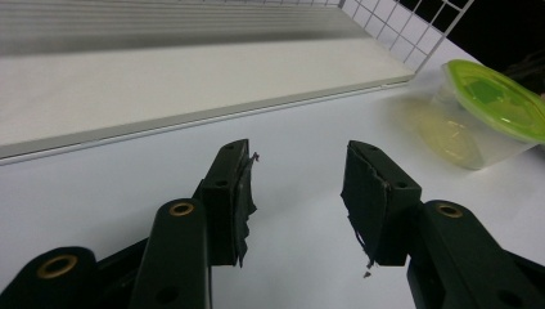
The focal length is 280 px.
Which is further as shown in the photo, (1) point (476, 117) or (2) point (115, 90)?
(1) point (476, 117)

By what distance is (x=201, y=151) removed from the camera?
0.189 m

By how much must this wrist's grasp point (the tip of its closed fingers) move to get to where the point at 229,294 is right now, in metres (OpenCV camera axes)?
(-0.031, 0.062, 0.026)

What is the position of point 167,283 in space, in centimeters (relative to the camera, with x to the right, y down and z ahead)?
(-1.9, 2.3, 5.0)

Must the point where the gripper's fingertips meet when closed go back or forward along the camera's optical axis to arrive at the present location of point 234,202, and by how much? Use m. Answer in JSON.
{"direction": "back", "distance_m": 0.036}

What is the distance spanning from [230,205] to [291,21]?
0.991 feet

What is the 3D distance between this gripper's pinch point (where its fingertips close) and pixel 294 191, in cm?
8.0

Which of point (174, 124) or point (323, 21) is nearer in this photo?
point (174, 124)

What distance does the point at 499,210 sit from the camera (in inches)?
9.52

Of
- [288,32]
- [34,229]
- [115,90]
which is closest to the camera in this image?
[34,229]

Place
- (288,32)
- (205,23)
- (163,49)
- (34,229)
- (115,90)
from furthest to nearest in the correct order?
(288,32) → (205,23) → (163,49) → (115,90) → (34,229)

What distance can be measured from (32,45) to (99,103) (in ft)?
0.226

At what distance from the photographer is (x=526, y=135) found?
0.697 feet

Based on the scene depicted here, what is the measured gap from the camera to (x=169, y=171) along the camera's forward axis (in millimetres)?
172

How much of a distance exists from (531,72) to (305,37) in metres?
0.241

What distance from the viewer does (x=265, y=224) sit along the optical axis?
0.169 meters

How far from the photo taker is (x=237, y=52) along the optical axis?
0.829 ft

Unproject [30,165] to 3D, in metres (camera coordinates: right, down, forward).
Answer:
(-0.132, 0.006, 0.150)

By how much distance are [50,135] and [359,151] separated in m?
0.161

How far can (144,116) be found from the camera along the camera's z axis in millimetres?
178

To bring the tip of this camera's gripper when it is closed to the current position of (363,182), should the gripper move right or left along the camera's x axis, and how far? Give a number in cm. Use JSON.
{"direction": "right", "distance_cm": 2.0}

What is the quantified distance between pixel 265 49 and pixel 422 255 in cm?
24.0

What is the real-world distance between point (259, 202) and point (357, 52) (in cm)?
23.5

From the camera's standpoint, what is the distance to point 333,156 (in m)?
0.224

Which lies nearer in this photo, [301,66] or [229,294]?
[229,294]

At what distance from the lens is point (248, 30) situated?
0.927 feet

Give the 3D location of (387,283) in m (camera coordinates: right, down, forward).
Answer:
(0.070, 0.078, 0.168)
